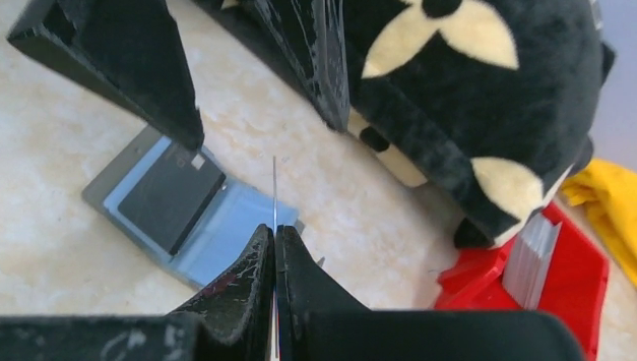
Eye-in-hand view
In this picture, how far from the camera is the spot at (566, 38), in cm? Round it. 40 cm
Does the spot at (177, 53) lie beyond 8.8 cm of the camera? Yep
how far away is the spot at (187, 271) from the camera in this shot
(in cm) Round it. 32 cm
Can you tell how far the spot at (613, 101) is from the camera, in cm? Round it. 62 cm
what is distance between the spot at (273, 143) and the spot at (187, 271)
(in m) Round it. 0.16 m
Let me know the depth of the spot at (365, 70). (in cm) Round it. 41 cm
